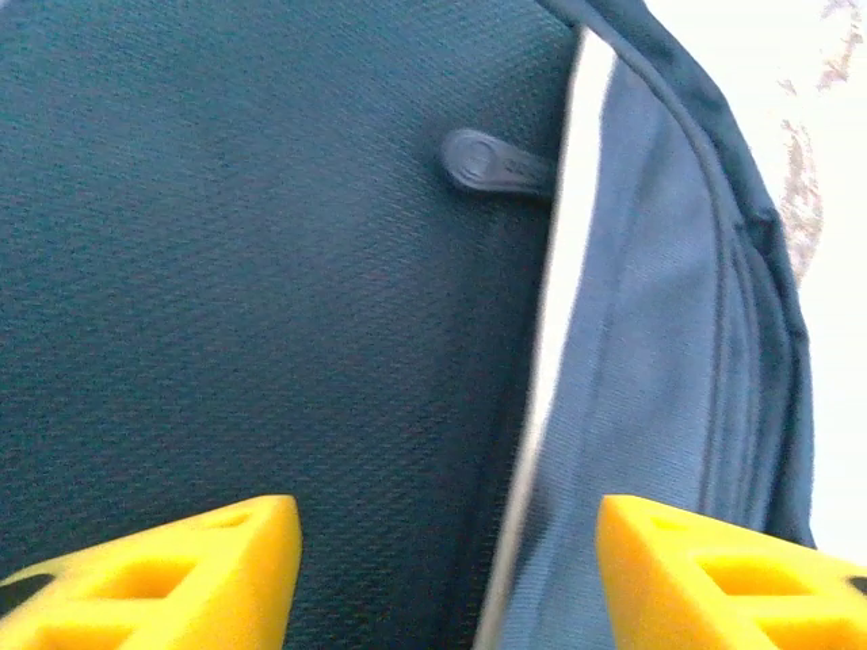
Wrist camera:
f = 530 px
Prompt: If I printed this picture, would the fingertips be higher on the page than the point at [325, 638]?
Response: yes

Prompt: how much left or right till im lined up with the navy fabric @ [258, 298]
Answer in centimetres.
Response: 3.3 to the left

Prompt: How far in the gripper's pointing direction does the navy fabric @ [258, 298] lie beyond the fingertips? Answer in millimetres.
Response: 15

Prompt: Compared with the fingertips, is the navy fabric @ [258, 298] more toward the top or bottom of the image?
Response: top

